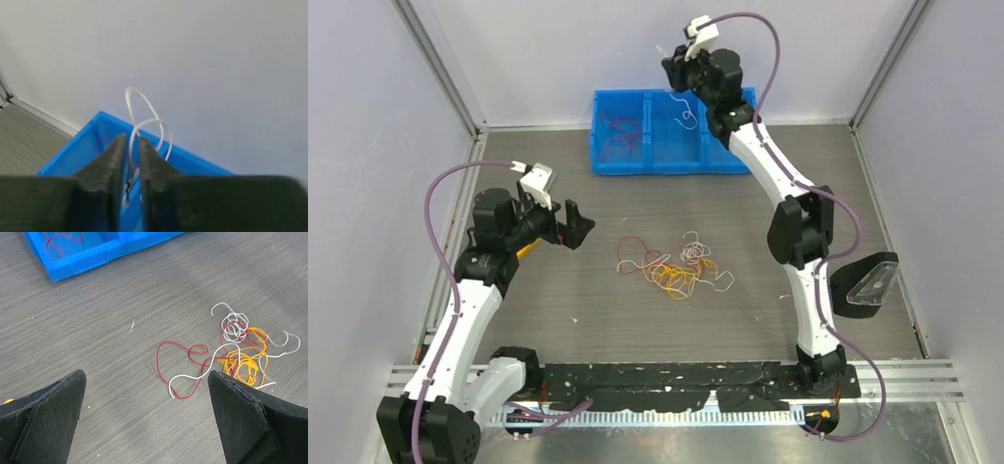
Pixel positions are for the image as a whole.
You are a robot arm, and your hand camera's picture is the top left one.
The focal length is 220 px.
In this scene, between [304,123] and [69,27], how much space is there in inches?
13.40

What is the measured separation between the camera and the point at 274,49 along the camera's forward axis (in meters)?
0.217

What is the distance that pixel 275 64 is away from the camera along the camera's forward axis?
226 mm

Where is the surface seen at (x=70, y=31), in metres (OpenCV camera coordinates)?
(-0.134, -0.135, 0.345)

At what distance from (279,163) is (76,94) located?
37.8 centimetres

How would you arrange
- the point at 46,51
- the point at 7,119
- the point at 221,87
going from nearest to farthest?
the point at 221,87, the point at 46,51, the point at 7,119

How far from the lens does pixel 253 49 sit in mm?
227

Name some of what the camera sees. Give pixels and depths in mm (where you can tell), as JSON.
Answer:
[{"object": "blue bin", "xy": [76, 141], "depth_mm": 405}, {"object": "back wall", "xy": [224, 53], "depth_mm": 244}, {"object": "white cable", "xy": [146, 121]}]

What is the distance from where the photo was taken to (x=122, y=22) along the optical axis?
0.934 ft

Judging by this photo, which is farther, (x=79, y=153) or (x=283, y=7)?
(x=79, y=153)

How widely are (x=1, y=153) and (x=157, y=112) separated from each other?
0.413 meters

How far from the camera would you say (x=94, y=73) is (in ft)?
1.257

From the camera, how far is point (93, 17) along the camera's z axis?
0.991 ft

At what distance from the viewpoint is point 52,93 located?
1.691ft

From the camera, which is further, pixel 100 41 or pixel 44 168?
pixel 44 168

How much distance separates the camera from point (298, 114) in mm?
247

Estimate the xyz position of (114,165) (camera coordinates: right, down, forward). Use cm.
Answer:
(-1.7, 2.1, 9.2)

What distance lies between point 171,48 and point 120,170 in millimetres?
200
